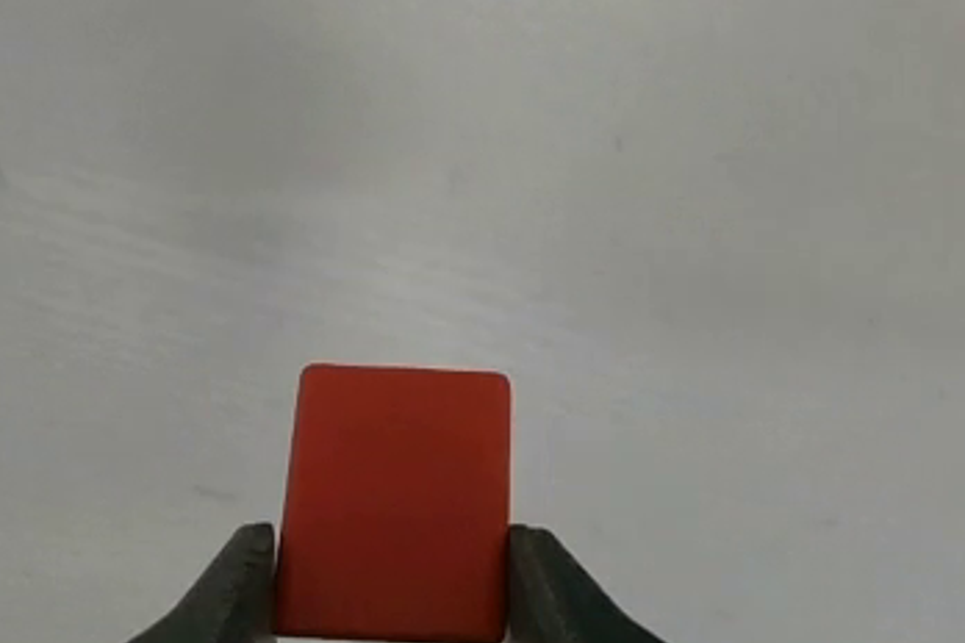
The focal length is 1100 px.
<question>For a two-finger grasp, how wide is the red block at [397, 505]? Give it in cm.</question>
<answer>The red block at [397, 505]: about 2.8cm.</answer>
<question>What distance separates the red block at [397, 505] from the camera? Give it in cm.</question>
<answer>Roughly 13.7cm.</answer>
